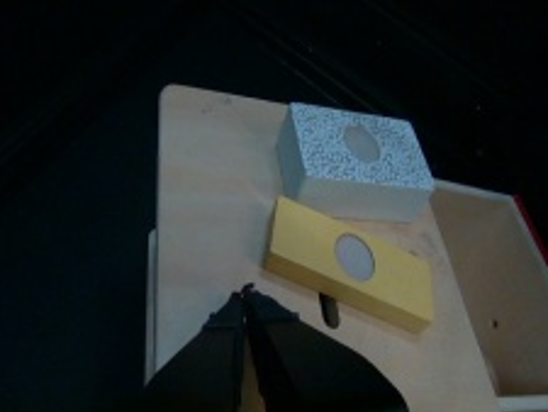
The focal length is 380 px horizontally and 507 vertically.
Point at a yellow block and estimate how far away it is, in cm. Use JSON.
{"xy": [320, 252], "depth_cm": 15.6}
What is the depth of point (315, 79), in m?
0.400
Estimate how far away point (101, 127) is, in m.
0.292
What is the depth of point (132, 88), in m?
0.319
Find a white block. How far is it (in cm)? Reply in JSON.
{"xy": [339, 164], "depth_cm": 16.5}
